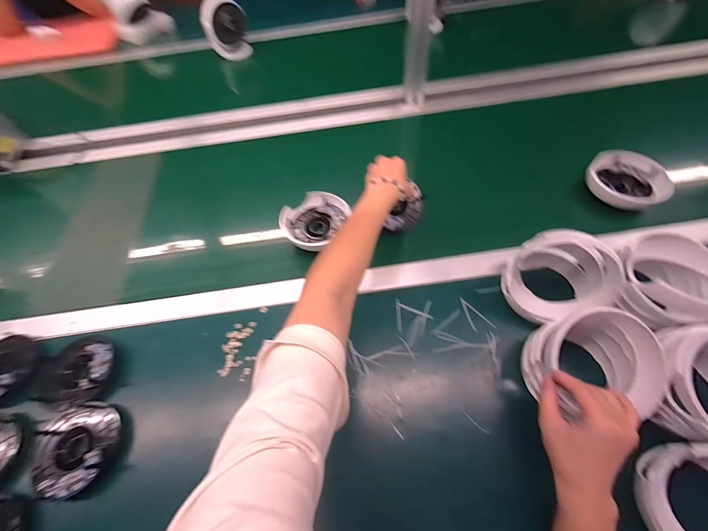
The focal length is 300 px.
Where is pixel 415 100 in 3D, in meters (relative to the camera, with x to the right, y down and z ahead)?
(0.149, -0.397, 0.722)

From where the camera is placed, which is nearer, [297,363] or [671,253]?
[297,363]

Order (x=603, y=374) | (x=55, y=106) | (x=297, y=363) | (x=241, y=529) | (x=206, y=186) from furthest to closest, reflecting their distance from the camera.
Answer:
(x=55, y=106)
(x=206, y=186)
(x=603, y=374)
(x=297, y=363)
(x=241, y=529)

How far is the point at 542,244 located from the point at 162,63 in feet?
4.887

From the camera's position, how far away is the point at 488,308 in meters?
0.445

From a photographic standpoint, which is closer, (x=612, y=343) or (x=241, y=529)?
(x=241, y=529)

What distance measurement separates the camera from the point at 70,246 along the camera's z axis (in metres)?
0.561

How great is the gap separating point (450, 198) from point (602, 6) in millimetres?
1001

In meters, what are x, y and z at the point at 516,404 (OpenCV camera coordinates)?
(0.207, 0.177, 0.381)

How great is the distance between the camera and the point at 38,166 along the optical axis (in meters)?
0.726

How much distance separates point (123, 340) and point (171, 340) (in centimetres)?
6.5

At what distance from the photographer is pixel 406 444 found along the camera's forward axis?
0.367 meters

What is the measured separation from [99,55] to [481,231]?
4.459 feet

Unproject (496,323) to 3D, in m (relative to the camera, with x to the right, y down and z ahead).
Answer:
(0.207, 0.085, 0.433)

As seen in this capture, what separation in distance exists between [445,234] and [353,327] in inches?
23.08

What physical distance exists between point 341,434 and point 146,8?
1.494m

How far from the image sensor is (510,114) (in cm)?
68.5

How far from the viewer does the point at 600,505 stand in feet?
0.881

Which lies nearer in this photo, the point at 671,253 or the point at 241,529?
the point at 241,529

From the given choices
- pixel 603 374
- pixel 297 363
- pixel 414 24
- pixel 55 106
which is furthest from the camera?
pixel 55 106

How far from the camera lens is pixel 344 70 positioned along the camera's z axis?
0.934m

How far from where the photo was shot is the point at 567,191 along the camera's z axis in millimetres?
598

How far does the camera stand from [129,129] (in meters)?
0.803
